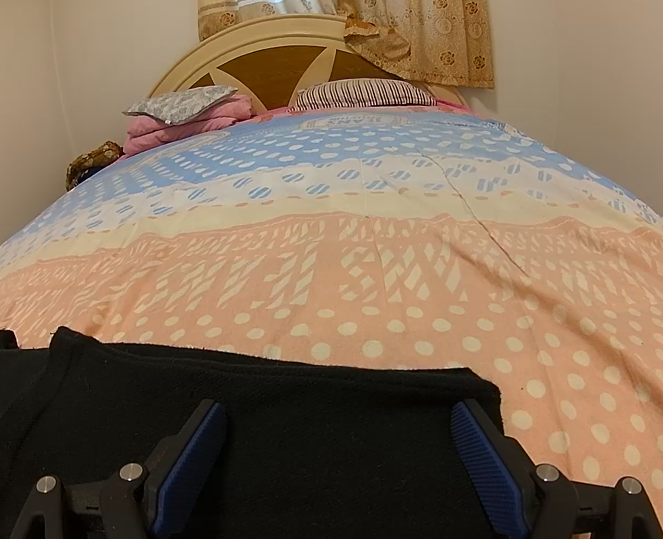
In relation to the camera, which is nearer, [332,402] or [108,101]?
[332,402]

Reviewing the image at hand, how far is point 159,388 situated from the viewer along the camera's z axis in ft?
0.41

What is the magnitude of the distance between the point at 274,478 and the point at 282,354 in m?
0.07

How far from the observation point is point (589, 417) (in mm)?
100

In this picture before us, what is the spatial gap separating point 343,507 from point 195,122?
1481 millimetres

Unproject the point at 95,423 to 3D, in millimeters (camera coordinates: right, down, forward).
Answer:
(-112, 67, 112)

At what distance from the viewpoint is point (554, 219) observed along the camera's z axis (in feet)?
0.90

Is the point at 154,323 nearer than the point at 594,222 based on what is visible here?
Yes

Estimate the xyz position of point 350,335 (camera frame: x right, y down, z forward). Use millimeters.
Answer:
(10, 33, 162)

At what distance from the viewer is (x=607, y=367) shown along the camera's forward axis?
120 mm

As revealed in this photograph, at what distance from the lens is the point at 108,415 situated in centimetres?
11.6

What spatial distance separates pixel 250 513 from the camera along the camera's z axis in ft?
0.25

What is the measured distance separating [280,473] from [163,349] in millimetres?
93

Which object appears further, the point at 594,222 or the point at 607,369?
the point at 594,222

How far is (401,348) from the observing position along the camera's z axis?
5.94 inches

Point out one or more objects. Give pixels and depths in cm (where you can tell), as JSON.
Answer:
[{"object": "bed", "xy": [387, 276], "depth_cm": 20.4}, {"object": "curtains", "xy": [344, 0]}, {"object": "pants", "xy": [236, 427], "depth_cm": 10.7}]

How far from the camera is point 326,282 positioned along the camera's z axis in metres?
0.20

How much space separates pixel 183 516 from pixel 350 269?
0.17 meters
